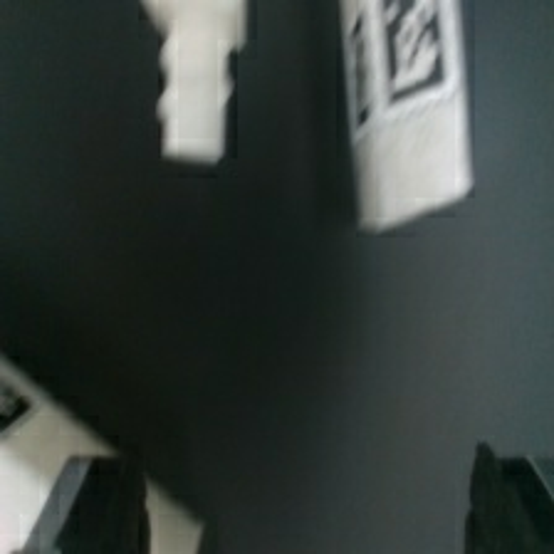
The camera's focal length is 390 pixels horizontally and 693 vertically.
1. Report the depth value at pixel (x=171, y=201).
about 158 mm
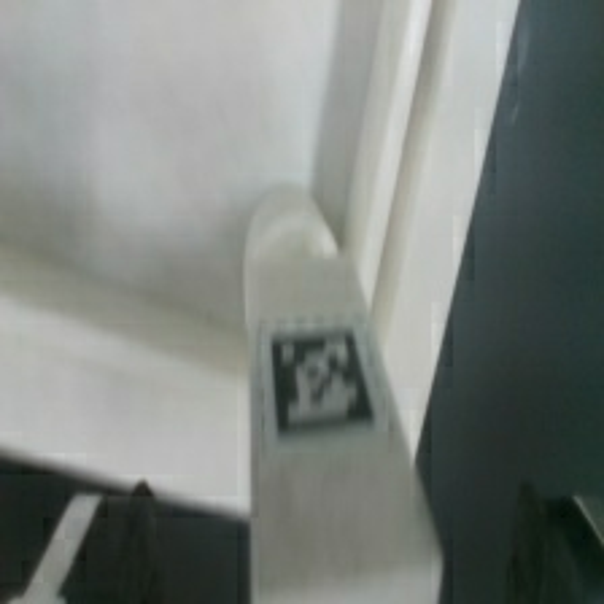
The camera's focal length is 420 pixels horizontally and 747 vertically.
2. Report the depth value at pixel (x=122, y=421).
about 131 mm
